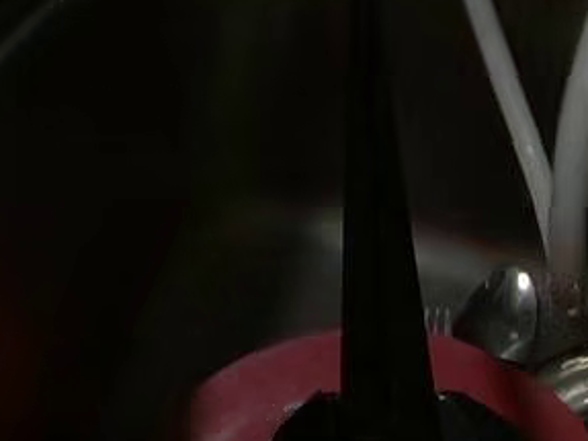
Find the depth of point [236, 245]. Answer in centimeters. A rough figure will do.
43 cm
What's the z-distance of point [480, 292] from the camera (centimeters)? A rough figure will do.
43 cm
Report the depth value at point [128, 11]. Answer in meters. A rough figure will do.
0.31 m
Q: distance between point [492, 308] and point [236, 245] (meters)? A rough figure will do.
0.14 m
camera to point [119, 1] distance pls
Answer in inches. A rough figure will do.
12 in
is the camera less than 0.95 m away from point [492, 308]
yes
